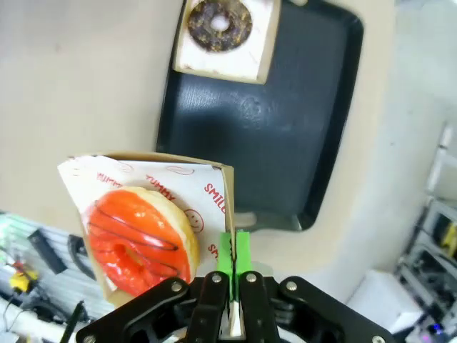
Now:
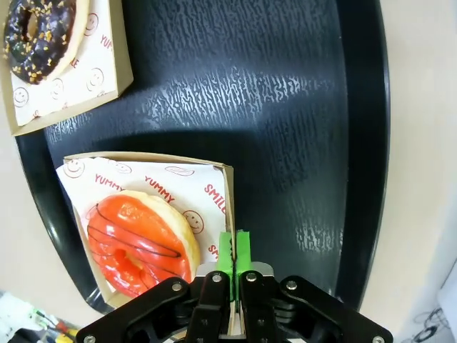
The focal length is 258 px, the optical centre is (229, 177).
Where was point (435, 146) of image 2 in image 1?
[359, 143]
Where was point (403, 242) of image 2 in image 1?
[339, 186]
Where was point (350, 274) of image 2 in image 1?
[315, 193]
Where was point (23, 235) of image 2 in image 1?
[91, 143]
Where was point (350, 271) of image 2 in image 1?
[316, 191]
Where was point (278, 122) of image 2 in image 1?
[303, 115]
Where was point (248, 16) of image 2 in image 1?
[306, 72]
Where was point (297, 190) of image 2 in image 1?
[302, 145]
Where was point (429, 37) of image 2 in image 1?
[367, 100]
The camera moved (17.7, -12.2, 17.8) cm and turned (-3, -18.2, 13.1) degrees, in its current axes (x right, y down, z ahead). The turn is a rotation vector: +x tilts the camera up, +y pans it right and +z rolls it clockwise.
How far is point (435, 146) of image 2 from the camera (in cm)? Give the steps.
In image 1: (359, 143)
Lens distortion: too large to triangulate
Estimated depth ≈ 14.8 cm
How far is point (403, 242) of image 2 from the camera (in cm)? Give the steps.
In image 1: (339, 186)
Lens distortion: too large to triangulate
Estimated depth ≈ 18.1 cm
